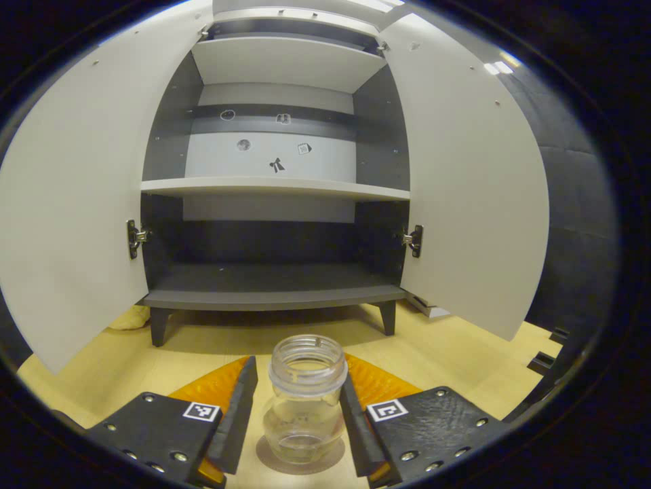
1. Please compute the straight-line distance between point 108,281 and the bench near 456,347. In inches, please. A rough figure will do. Digits only.
26
2. Range to point 424,206? In inches, please. A rough figure will do. Digits only.
14
3. Give me the range from the camera to the bench near 456,347. In inches, please. A rough figure will do. Digits only.
15
4. Estimate how far from the lens point 108,281 is. In inches, please. A rough figure will do. Digits only.
6
